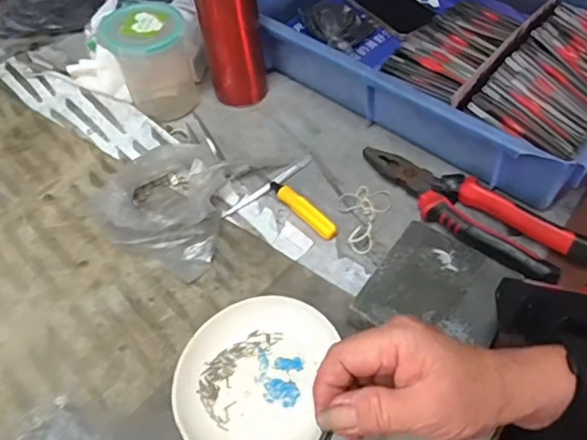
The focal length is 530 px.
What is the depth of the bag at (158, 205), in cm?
47.5
